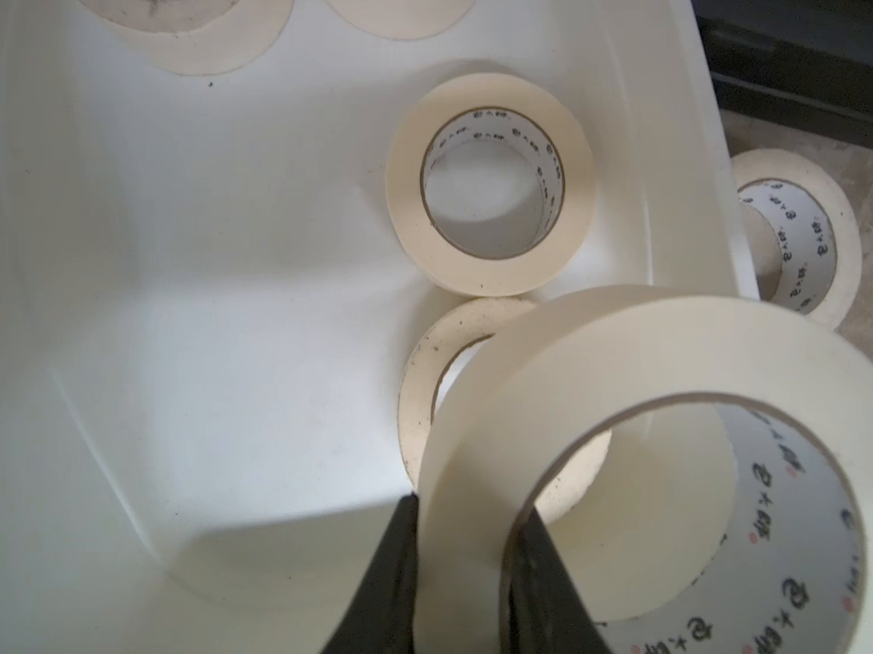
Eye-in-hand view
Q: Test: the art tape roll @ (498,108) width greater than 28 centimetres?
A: No
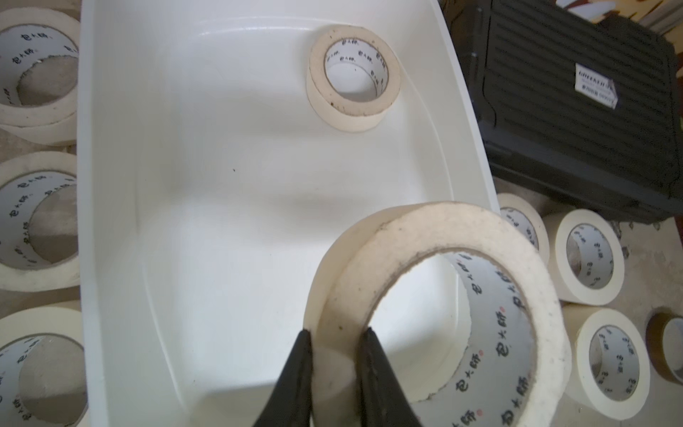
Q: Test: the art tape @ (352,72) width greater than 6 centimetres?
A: Yes
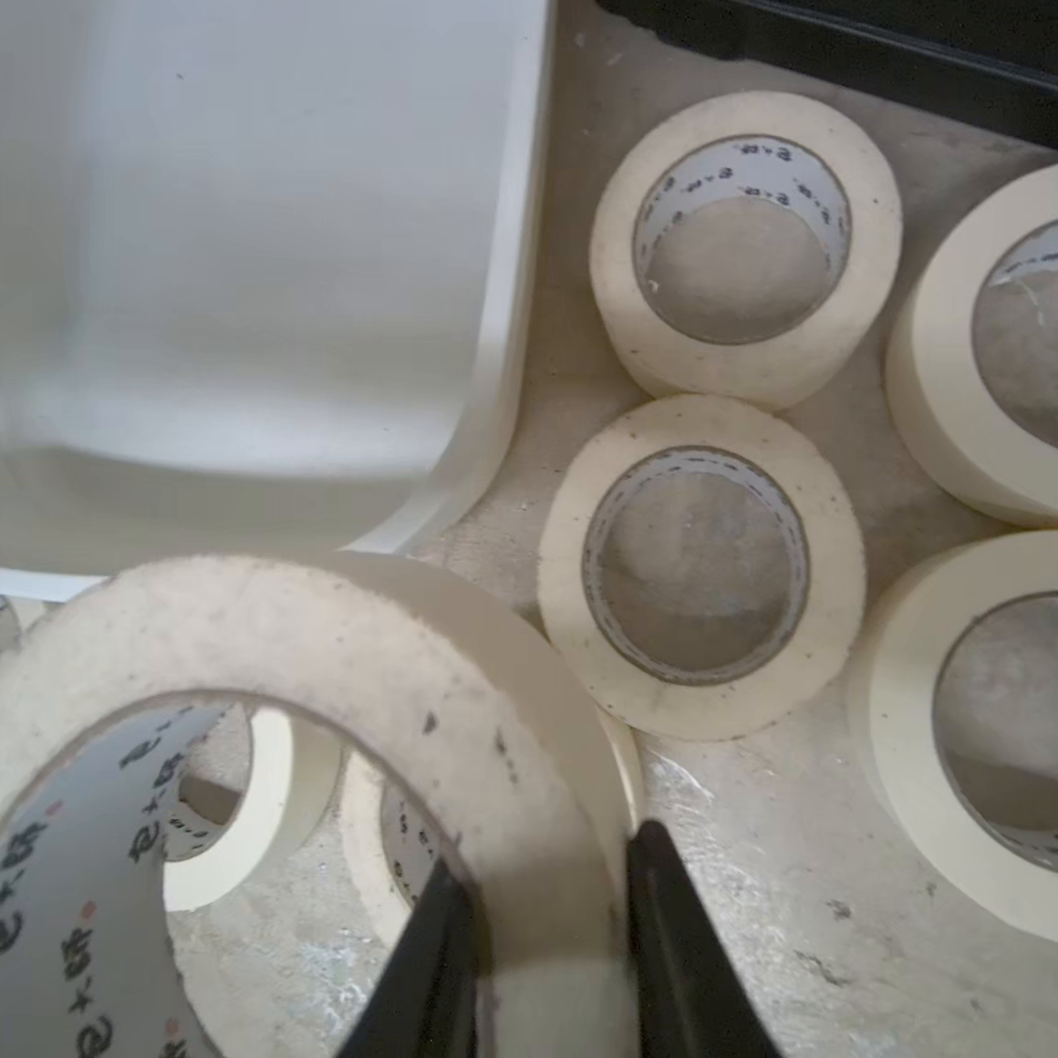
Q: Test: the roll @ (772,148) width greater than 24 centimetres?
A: No
